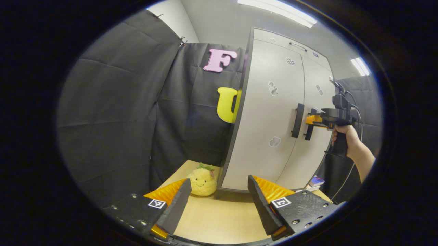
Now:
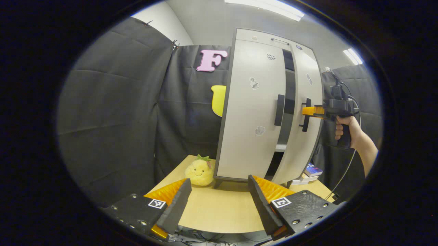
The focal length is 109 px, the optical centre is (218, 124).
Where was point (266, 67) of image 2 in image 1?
[285, 72]
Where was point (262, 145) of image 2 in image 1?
[275, 157]
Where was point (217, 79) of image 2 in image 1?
[225, 81]
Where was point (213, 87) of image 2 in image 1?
[219, 89]
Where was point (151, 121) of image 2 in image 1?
[149, 121]
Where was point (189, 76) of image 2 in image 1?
[195, 75]
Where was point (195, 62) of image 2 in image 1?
[202, 61]
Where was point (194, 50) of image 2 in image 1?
[202, 48]
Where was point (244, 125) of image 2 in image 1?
[258, 134]
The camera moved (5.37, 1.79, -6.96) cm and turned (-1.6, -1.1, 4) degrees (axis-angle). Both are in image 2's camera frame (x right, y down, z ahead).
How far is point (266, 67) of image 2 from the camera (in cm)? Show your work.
Same point in image 1: (285, 72)
Lens distortion: too large to triangulate
Estimated depth: about 41.4 cm
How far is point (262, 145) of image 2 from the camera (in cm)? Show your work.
Same point in image 1: (275, 157)
Lens distortion: too large to triangulate
Estimated depth: about 47.2 cm
